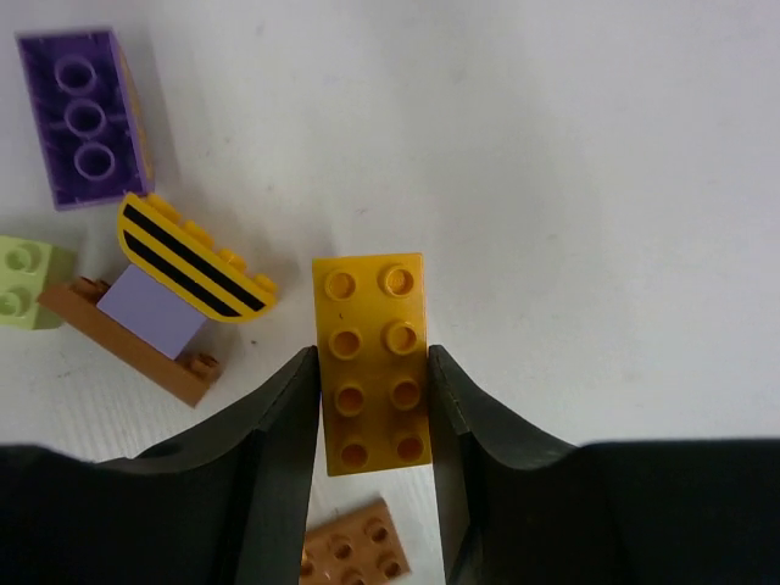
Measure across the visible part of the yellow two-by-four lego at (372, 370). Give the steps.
True size ≈ 6.1 cm
Endpoints: (367, 254), (378, 471)
Apparent size = √((378 - 367)² + (471 - 254)²) = 217 px
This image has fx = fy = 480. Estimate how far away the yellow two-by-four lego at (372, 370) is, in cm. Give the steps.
Distance from the camera = focal length · true size / apparent size = 480 · 6.1 / 217 = 13.5 cm
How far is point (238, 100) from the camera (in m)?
0.20
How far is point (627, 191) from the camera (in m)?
0.24
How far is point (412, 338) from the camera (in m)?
0.14
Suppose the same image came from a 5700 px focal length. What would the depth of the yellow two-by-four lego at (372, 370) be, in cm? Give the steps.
Distance from the camera = focal length · true size / apparent size = 5700 · 6.1 / 217 = 160.2 cm
